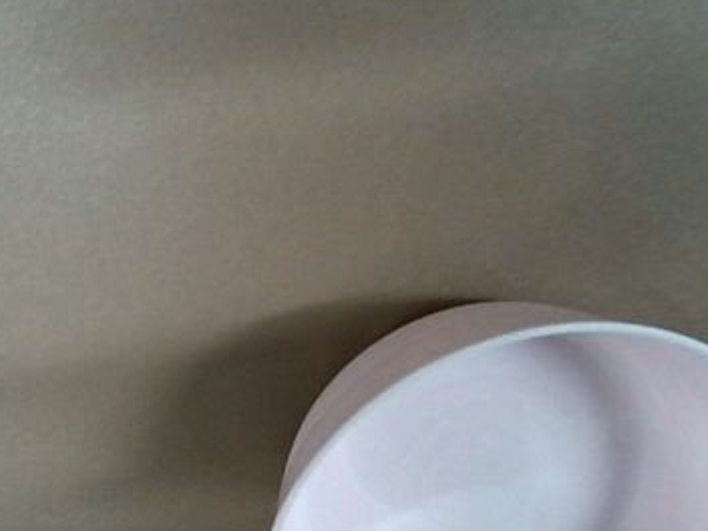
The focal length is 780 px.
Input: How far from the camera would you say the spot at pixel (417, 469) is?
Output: 0.192 meters
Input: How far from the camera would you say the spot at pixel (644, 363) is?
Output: 0.180 meters
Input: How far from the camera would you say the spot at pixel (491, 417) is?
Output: 0.191 meters
